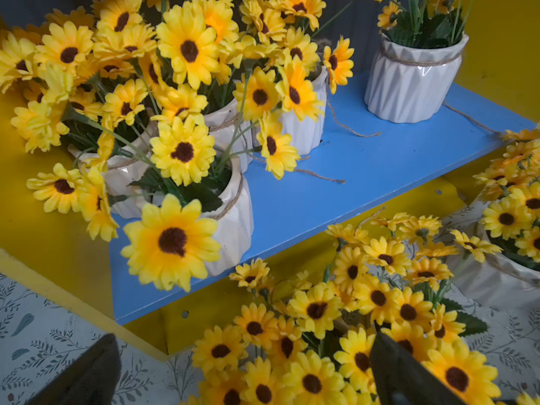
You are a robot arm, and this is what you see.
Input: To look directly at the sunflower pot seen at (412,75), should a person sharing the camera's viewpoint turn left or right?
Output: right
Input: To protect a centred gripper from the blue board seen at (385,164), on which side should a bumper pad go, left or right?
Output: right
Input: Which half of a non-mirrored copy of this photo contains the sunflower pot seen at (412,75), right or left?
Output: right
